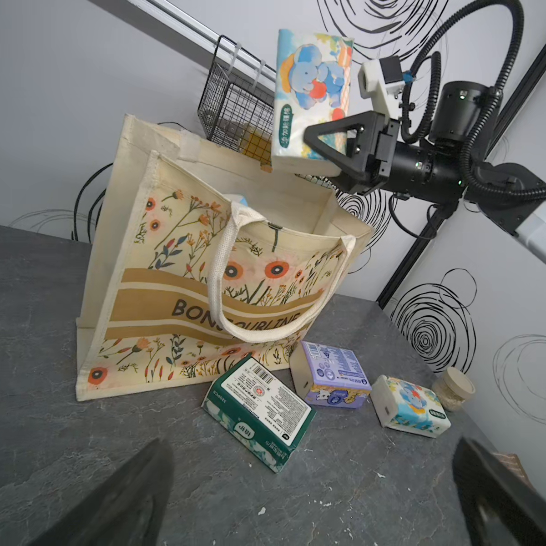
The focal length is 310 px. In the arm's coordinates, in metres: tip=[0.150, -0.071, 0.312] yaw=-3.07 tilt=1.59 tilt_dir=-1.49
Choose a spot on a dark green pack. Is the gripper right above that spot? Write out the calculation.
Dark green pack: at (258, 411)
Going straight down, the gripper lands: below the picture
Offset right in the picture ≈ 0.053 m
Offset up in the picture ≈ 0.238 m
Picture right, in the arm's axes = (cos(yaw), sin(yaw)) = (cos(-3.07), sin(-3.07)) = (-0.997, -0.072)
Picture up, in the arm's axes = (-sin(yaw), cos(yaw)) = (0.072, -0.997)
Move = offset right * picture right + offset up * picture up = 0.053 * (-0.997, -0.072) + 0.238 * (0.072, -0.997) = (-0.036, -0.241) m
New position = tip + move = (0.150, -0.071) + (-0.036, -0.241) = (0.114, -0.312) m
Length of the move = sqrt((-0.036)^2 + (-0.241)^2) = 0.244 m
Lined up (within 0.02 m)? 0.244 >= 0.02, so no
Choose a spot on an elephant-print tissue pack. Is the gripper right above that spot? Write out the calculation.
Elephant-print tissue pack: at (308, 90)
Going straight down, the gripper lands: below the picture
Offset right in the picture ≈ -0.060 m
Offset up in the picture ≈ 0.333 m
Picture right, in the arm's axes = (cos(yaw), sin(yaw)) = (cos(-3.07), sin(-3.07)) = (-0.997, -0.072)
Picture up, in the arm's axes = (-sin(yaw), cos(yaw)) = (0.072, -0.997)
Move = offset right * picture right + offset up * picture up = -0.060 * (-0.997, -0.072) + 0.333 * (0.072, -0.997) = (0.084, -0.328) m
New position = tip + move = (0.150, -0.071) + (0.084, -0.328) = (0.234, -0.399) m
Length of the move = sqrt(0.084^2 + (-0.328)^2) = 0.339 m
Lined up (within 0.02 m)? 0.339 >= 0.02, so no
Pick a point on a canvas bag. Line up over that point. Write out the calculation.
Canvas bag: at (183, 301)
Going straight down, the gripper lands: below the picture
Offset right in the picture ≈ -0.095 m
Offset up in the picture ≈ 0.275 m
Picture right, in the arm's axes = (cos(yaw), sin(yaw)) = (cos(-3.07), sin(-3.07)) = (-0.997, -0.072)
Picture up, in the arm's axes = (-sin(yaw), cos(yaw)) = (0.072, -0.997)
Move = offset right * picture right + offset up * picture up = -0.095 * (-0.997, -0.072) + 0.275 * (0.072, -0.997) = (0.115, -0.267) m
New position = tip + move = (0.150, -0.071) + (0.115, -0.267) = (0.265, -0.338) m
Length of the move = sqrt(0.115^2 + (-0.267)^2) = 0.291 m
Lined up before moving (within 0.02 m)? 0.291 >= 0.02, so no
